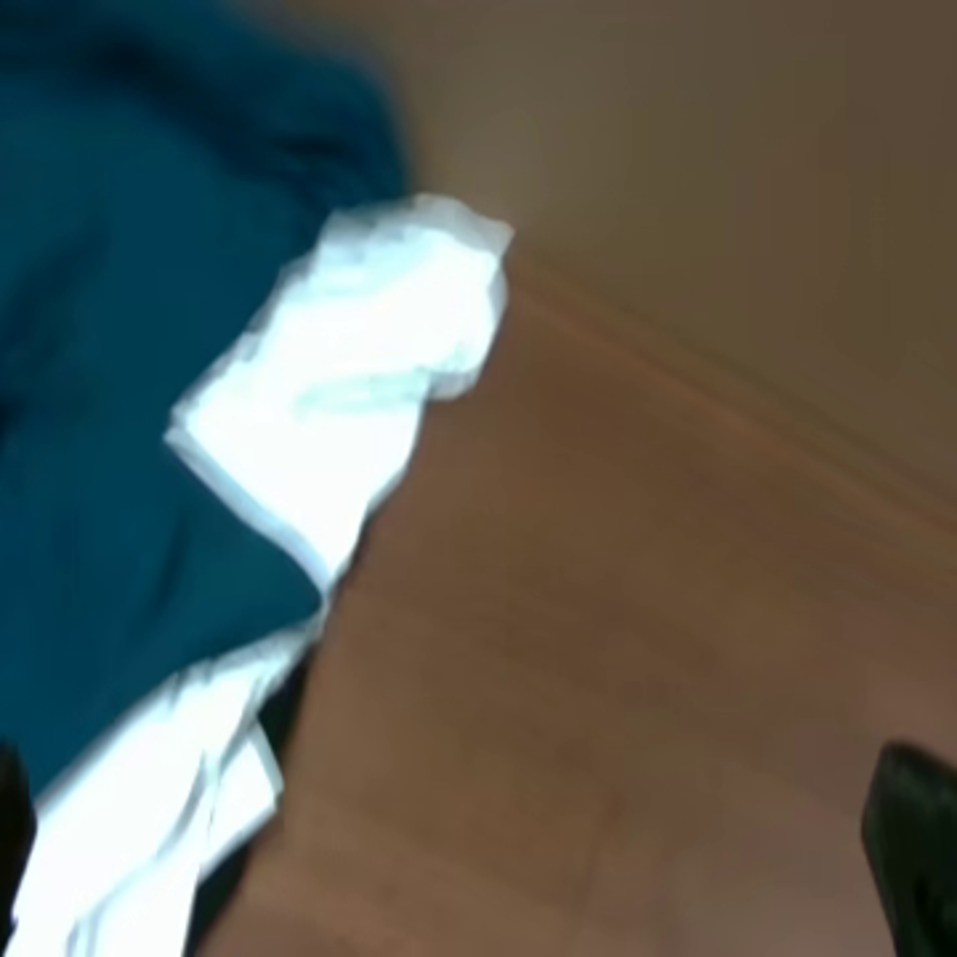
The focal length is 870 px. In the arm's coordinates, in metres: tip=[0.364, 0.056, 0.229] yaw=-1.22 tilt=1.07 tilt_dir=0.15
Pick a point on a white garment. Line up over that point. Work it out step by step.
White garment: at (368, 336)
Spot straight below the gripper: (198, 950)
Gap right in the picture ≈ 0.036 m
Gap up in the picture ≈ 0.276 m
Picture right, in the arm's axes = (cos(yaw), sin(yaw)) = (cos(-1.22), sin(-1.22)) = (0.344, -0.939)
Picture up, in the arm's axes = (-sin(yaw), cos(yaw)) = (0.939, 0.344)
Move = gap right × picture right + gap up × picture up = 0.036 × (0.344, -0.939) + 0.276 × (0.939, 0.344) = (0.272, 0.061) m
Target = tip + move = (0.364, 0.056) + (0.272, 0.061) = (0.636, 0.117) m
Distance to move = √(0.272² + 0.061²) = 0.279 m
Lined up before the move (within 0.02 m)? 0.279 ≥ 0.02, so no
